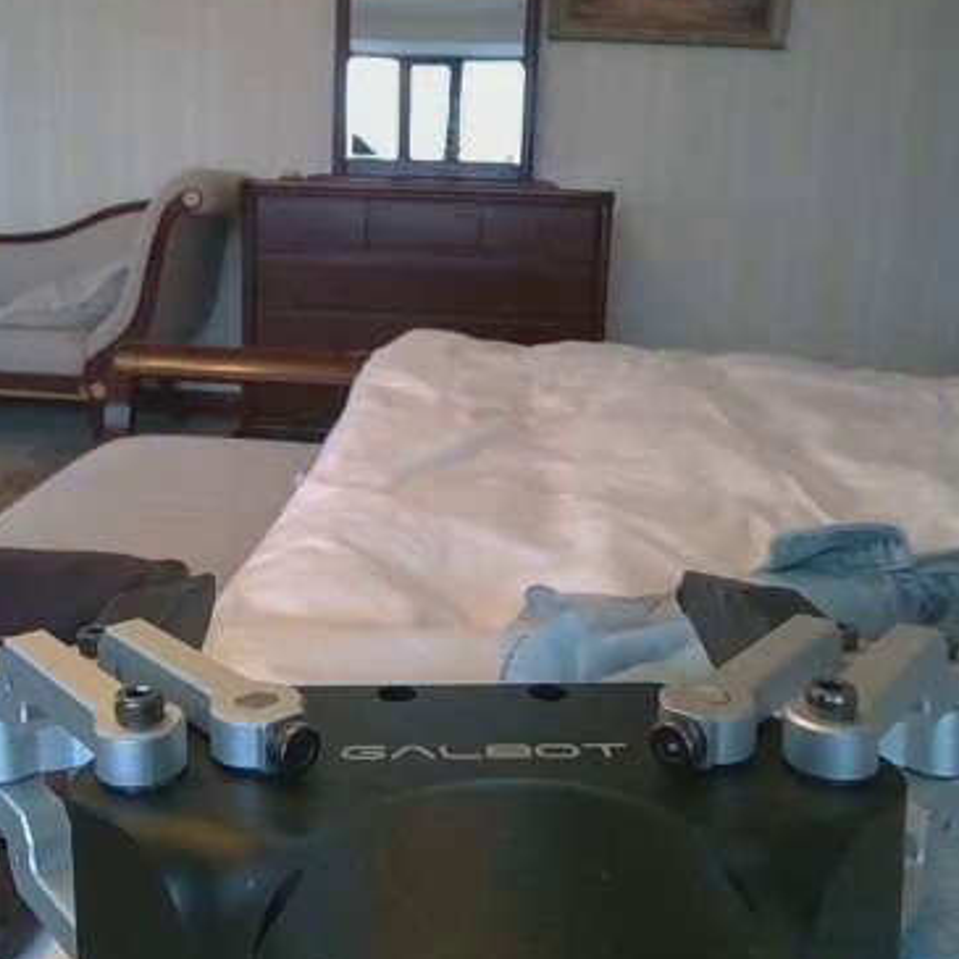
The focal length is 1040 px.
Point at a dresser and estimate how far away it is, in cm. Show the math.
Position in the image: (353, 264)
Edge pixels: (244, 261), (606, 272)
Apparent span = √((606 - 244)² + (272 - 261)²) = 362 px
Physical span ≈ 113.6 cm
Distance from the camera = focal length · physical span / apparent span = 1040 · 113.6 / 362 = 326.4 cm
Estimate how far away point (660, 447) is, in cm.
106.9
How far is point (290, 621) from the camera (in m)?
0.628
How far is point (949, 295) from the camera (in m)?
3.627
